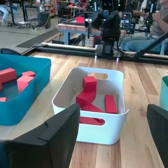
The fingertips would draw level with the grey bin at pixel x=87, y=105 after a forward move of 0.234 m.
Measured left/right from the fingertips, the grey bin at pixel x=87, y=105 sits 0.047 m to the left.
